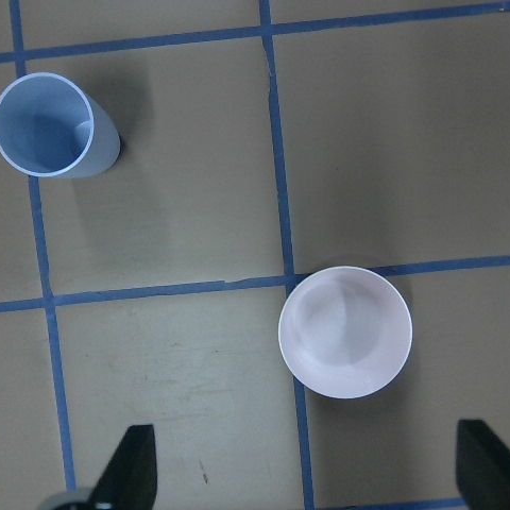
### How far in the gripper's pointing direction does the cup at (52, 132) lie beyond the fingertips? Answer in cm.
It's 30.7 centimeters.

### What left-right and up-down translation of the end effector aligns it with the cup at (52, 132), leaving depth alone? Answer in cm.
It needs 20.9 centimeters to the left and 13.8 centimeters up.

